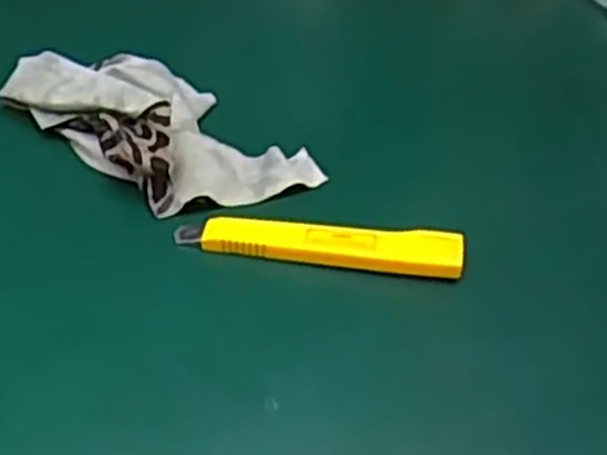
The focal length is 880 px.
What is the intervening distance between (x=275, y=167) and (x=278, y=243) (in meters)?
0.058

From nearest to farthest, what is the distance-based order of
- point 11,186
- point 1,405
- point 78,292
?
1. point 1,405
2. point 78,292
3. point 11,186

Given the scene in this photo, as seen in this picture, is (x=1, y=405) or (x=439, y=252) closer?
(x=1, y=405)

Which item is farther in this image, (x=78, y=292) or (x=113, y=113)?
(x=113, y=113)

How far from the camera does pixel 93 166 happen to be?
433mm

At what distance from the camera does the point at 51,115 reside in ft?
1.445

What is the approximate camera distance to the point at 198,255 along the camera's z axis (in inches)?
15.23

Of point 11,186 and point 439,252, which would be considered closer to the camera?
point 439,252

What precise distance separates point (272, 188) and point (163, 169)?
0.175 ft

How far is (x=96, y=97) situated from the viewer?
0.426 metres

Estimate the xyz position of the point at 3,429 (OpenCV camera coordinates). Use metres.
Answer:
(-0.108, 0.073, 0.319)

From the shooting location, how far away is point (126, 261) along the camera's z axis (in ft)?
1.259

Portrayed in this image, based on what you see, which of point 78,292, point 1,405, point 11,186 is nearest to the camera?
point 1,405

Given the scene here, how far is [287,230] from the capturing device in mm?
390

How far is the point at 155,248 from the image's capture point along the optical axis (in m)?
0.390

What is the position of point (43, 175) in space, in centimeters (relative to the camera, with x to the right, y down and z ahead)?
(-12.5, -2.5, 42.6)

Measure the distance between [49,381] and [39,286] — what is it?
0.052m

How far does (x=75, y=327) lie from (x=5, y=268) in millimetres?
49

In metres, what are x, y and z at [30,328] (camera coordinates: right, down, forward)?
(-0.109, 0.041, 0.354)

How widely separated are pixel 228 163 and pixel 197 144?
1.7cm

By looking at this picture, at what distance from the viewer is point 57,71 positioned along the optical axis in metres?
0.444

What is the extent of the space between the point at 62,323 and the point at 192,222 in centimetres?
7.7

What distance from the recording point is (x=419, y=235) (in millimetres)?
384
